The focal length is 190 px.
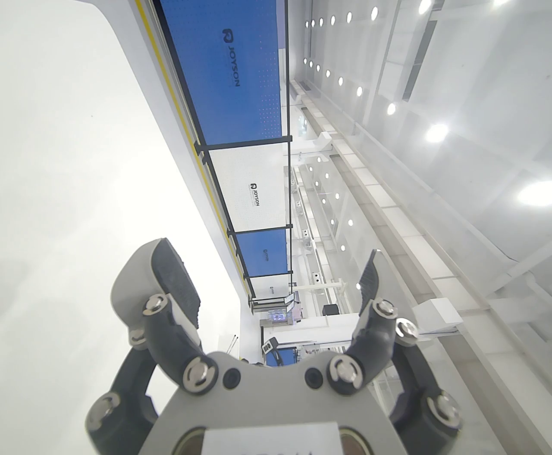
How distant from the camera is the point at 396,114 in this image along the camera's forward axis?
379.2 centimetres

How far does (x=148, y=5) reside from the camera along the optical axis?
133.5cm

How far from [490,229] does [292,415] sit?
151.85 inches

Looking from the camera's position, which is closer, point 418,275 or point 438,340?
point 438,340

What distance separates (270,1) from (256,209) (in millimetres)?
1607

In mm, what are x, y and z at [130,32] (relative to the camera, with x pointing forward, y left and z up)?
(1173, 846, 1209)

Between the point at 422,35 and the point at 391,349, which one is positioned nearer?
the point at 391,349

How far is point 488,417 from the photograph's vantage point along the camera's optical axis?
2338 mm

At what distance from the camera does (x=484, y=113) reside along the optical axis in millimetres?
2455

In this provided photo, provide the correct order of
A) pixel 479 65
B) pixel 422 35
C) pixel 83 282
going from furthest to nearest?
pixel 422 35 → pixel 479 65 → pixel 83 282

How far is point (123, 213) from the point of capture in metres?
0.263

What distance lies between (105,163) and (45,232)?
110 mm

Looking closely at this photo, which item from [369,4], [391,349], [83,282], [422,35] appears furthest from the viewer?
[369,4]

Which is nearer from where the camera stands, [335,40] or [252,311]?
[252,311]

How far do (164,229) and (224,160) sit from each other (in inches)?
69.80

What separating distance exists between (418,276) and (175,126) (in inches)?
160.79

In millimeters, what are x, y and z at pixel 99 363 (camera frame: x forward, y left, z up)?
(216, 192, -148)

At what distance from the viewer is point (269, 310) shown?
3319 millimetres

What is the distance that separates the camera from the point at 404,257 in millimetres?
3556

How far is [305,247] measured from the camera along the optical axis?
5.066m

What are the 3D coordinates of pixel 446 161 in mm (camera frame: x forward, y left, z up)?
(2996, -2731, 1091)

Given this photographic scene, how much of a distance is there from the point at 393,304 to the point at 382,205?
4.498 m

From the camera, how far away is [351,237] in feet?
15.792
